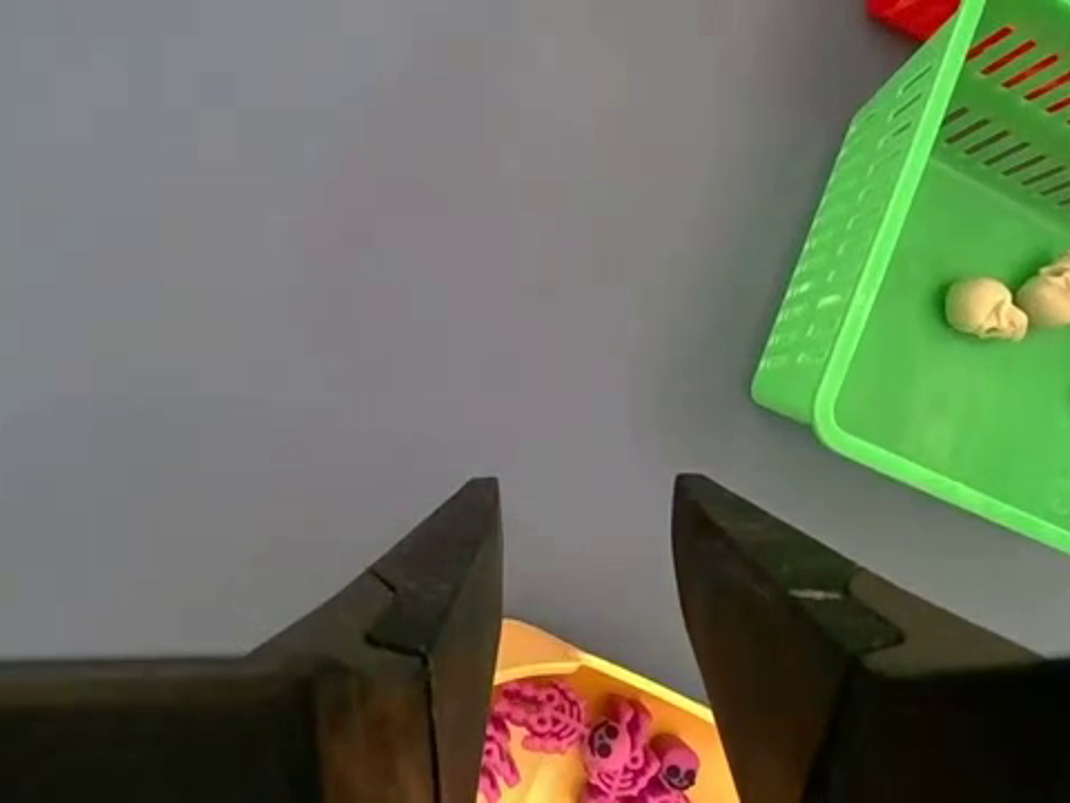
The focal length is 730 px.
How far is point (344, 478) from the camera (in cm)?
18.4
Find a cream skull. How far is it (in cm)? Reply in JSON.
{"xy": [981, 313], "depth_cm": 20.1}
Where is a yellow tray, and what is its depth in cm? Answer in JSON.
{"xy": [536, 656], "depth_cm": 15.2}
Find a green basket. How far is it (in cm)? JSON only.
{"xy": [1037, 146], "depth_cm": 19.4}
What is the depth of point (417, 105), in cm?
18.4
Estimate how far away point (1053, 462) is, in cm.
22.2
